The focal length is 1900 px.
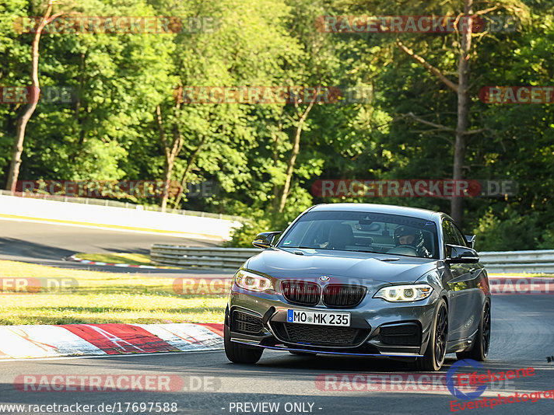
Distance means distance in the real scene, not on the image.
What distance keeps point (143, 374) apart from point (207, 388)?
4.92ft

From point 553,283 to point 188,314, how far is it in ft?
65.0

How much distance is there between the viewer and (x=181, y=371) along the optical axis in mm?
16982

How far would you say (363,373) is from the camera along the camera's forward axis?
17.5 m

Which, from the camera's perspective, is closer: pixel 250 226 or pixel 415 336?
pixel 415 336

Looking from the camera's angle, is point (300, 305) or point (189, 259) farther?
point (189, 259)

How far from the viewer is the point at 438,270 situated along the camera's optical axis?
1857 cm

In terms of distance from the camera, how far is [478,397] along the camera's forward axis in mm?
15364

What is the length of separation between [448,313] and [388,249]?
106 centimetres

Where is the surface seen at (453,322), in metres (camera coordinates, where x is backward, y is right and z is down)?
(-19.15, 1.78, 1.17)

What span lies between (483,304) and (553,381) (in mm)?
4069

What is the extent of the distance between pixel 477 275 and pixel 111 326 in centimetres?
440

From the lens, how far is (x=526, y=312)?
34732 millimetres

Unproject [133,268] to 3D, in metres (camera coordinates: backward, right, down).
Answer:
(-63.33, -4.79, 2.04)

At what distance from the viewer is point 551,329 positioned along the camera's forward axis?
28496 millimetres

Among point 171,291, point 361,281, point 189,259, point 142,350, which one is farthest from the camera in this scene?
point 189,259

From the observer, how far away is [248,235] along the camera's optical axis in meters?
77.2

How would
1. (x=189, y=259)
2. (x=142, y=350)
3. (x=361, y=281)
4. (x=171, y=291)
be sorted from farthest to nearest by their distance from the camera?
1. (x=189, y=259)
2. (x=171, y=291)
3. (x=142, y=350)
4. (x=361, y=281)

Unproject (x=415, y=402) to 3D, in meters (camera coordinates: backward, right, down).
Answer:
(-14.46, 1.06, 1.49)

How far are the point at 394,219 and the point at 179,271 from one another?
1697 inches

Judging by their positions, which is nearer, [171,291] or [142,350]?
[142,350]

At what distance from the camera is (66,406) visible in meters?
13.0

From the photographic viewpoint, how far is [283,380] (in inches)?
636
